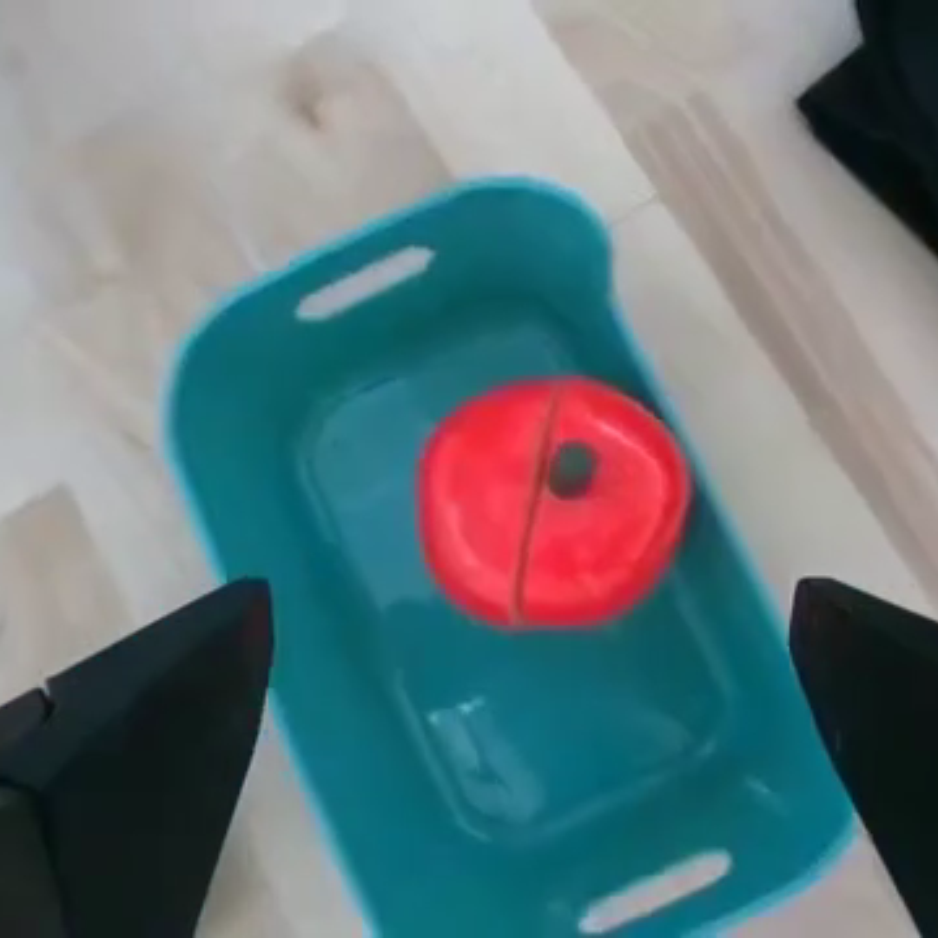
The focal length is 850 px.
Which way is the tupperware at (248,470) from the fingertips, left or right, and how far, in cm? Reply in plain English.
With respect to the gripper tips, the lateral displacement of the tupperware at (248,470) is 6.2 cm left.

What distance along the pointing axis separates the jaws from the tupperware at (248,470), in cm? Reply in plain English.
Moving straight along its axis, the tool tip reaches the level of the tupperware at (248,470) after 9.6 cm.

